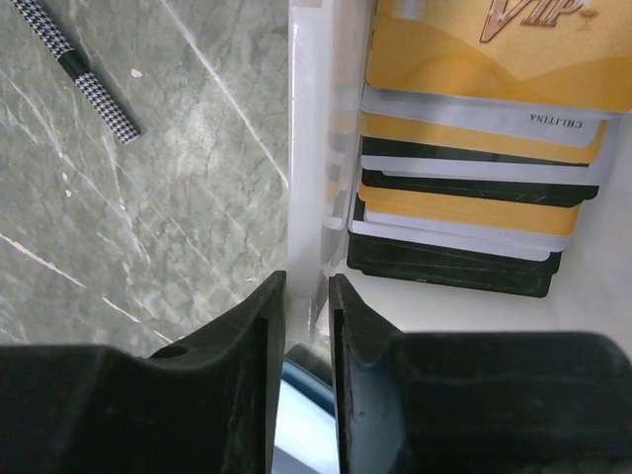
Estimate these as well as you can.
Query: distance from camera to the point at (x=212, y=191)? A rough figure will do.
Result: 0.21m
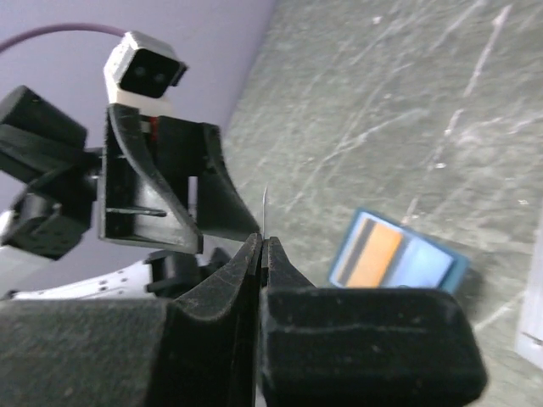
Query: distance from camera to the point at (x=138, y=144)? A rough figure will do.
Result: 0.23m
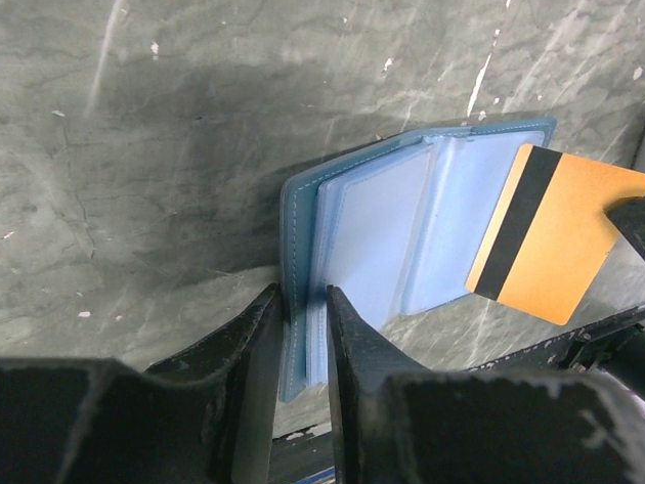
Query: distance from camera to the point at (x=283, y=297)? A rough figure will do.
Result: 0.14m
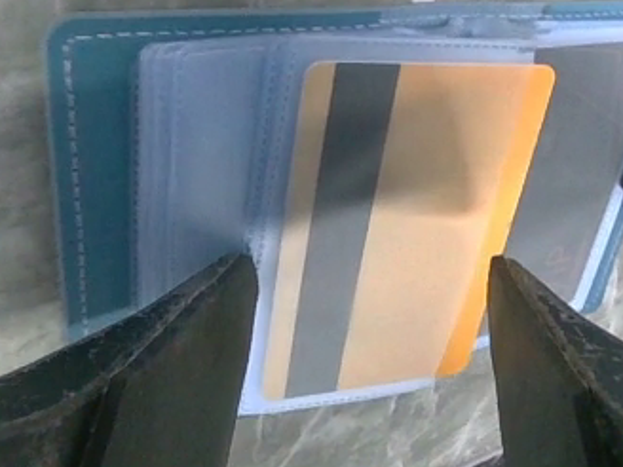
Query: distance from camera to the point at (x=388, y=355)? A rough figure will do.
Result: 0.19m
